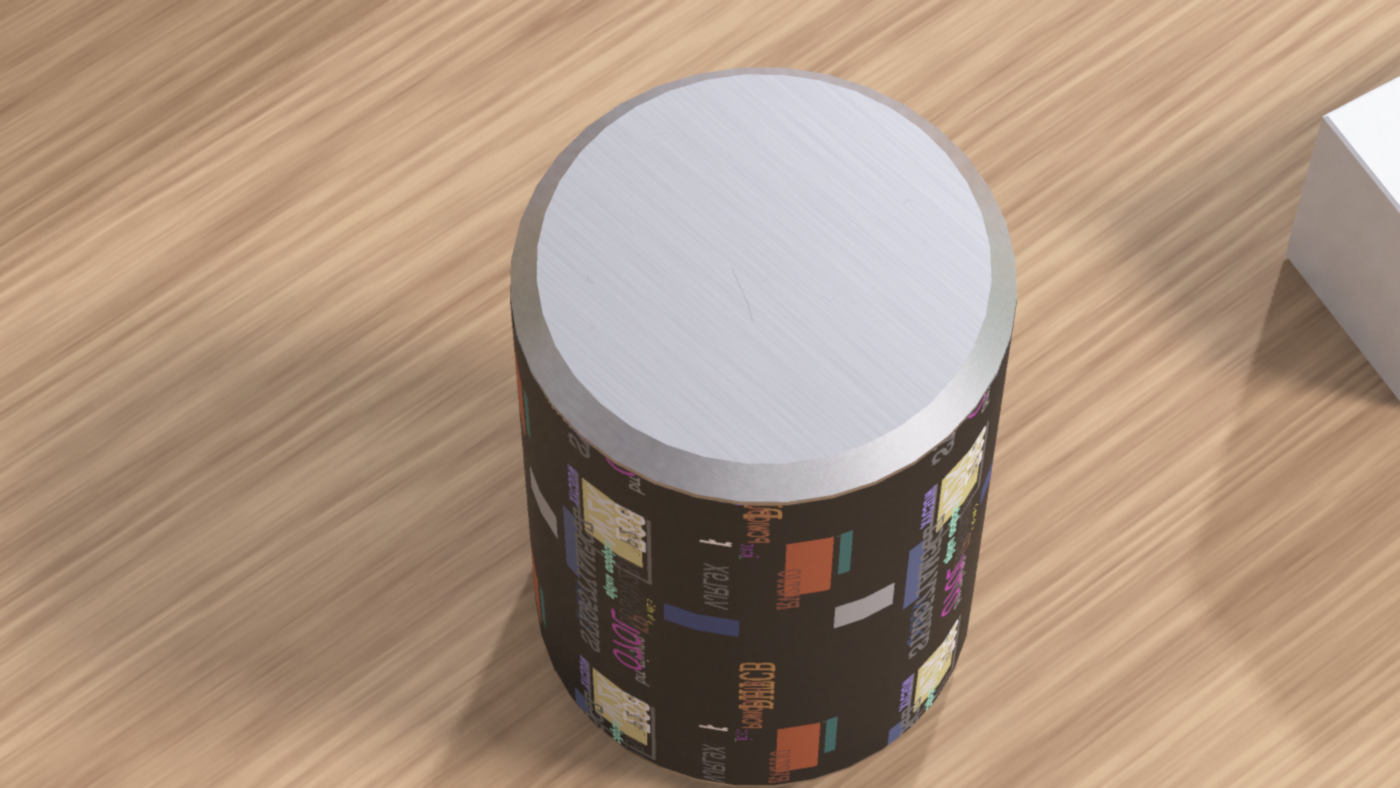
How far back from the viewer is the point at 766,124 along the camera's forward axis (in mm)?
550

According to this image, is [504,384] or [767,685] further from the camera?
[504,384]

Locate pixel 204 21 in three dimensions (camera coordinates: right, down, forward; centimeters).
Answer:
(-9.2, -6.9, 69.2)

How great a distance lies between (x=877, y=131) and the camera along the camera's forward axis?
0.549m

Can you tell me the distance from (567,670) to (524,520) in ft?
0.127

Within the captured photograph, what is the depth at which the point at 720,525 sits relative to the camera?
53.1 cm

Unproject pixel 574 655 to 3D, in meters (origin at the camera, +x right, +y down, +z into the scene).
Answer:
(-0.020, 0.042, 0.602)

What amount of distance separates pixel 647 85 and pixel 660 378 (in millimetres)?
166

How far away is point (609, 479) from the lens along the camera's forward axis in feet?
1.749

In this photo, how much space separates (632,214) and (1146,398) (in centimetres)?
14.5

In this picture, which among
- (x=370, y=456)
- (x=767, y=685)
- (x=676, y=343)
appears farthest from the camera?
(x=370, y=456)

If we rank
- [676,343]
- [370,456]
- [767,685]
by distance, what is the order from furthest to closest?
[370,456] → [767,685] → [676,343]

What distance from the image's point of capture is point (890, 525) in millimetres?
540

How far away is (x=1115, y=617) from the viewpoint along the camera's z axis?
0.632 m

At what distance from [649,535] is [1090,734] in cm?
11.5

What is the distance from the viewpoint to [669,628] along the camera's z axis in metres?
0.565

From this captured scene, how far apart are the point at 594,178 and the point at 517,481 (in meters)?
0.111

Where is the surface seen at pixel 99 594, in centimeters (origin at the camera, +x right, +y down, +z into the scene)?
(-10.3, 3.4, 63.4)

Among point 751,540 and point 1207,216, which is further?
point 1207,216

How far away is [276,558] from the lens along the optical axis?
0.637m

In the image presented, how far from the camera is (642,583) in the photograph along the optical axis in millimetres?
556
